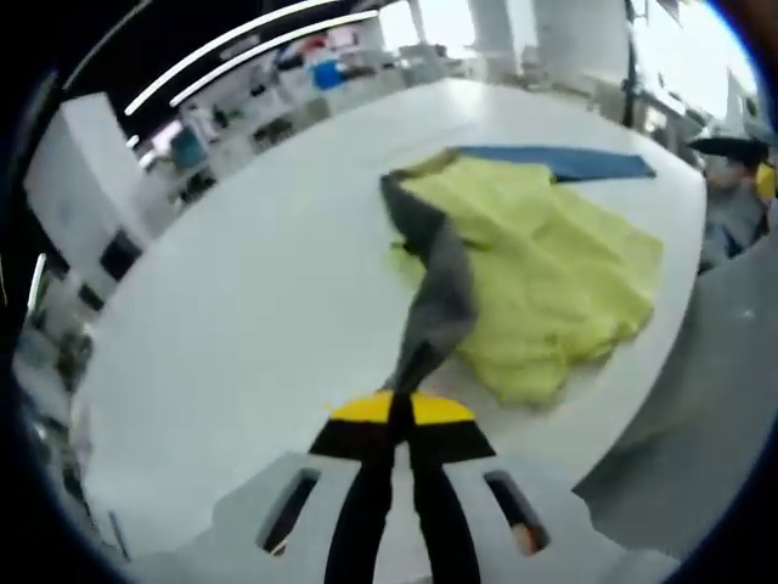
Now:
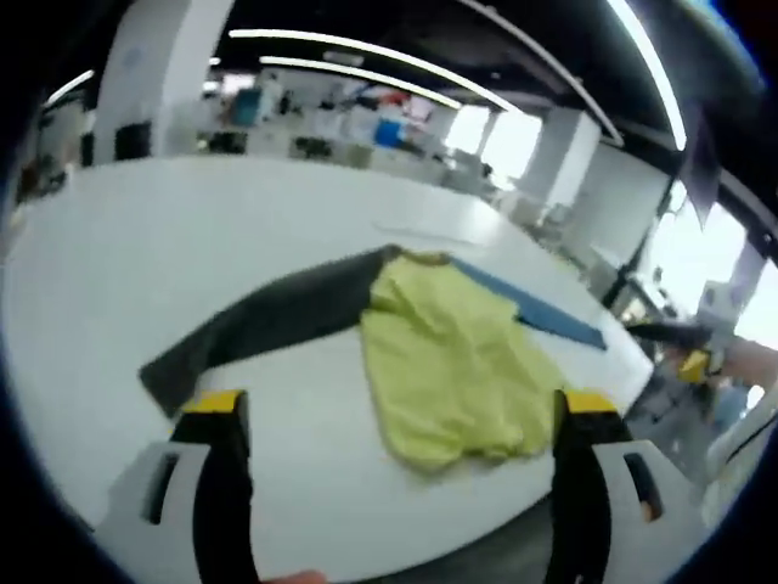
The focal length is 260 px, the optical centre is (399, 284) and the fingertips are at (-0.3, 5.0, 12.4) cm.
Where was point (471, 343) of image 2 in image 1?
[522, 235]
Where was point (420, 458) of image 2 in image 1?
[528, 391]
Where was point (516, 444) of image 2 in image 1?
[616, 330]
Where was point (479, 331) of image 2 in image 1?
[526, 215]
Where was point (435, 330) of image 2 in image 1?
[477, 240]
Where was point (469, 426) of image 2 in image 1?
[564, 332]
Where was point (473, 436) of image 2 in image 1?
[571, 341]
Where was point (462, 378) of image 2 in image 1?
[532, 281]
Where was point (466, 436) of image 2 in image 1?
[563, 344]
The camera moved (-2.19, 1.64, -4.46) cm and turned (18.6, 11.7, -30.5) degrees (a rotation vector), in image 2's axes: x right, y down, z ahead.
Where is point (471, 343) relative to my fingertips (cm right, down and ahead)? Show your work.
In image 1: (522, 235)
Lens distortion: small
Corrected for the turn = (522, 235) rotated by (-18.6, -11.7, 30.5) degrees = (452, 370)
Parallax in y = 370 - 343 = 27 px
Pixels from centre = 370 - 284 = 86 px
Depth = (focal length * move down - pixels from centre * move ahead) / parallax = (260 * 1.64 - 86 * (-4.46)) / 27 = (426.4 - (-383.56)) / 27 = 809.96 / 27 = 30.0 cm
Right of the camera ≈ 8.7 cm
Down from the camera ≈ 7.2 cm
Offset = (right, down, depth) - fingertips = (8.7, 7.2, 30.0) - (-0.3, 5.0, 12.4) = (9.0, 2.2, 17.6) cm
Would closing now pinch that exact spot? no
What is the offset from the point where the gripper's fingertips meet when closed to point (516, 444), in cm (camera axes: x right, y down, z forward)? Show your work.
In image 1: (616, 330)
Lens distortion: significant, but it mostly cancels in the depth
Corrected for the turn = (616, 330) rotated by (-18.6, -11.7, 30.5) degrees = (494, 511)
Parallax in y = 511 - 444 = 67 px
Pixels from centre = 511 - 284 = 227 px
Depth = (focal length * move down - pixels from centre * move ahead) / parallax = (260 * 1.64 - 227 * (-4.46)) / 67 = (426.4 - (-1012.42)) / 67 = 1438.82 / 67 = 21.5 cm
Right of the camera ≈ 12.3 cm
Down from the camera ≈ 17.0 cm
Offset = (right, down, depth) - fingertips = (12.3, 17.0, 21.5) - (-0.3, 5.0, 12.4) = (12.6, 12.0, 9.1) cm
Would closing now pinch that exact spot? no
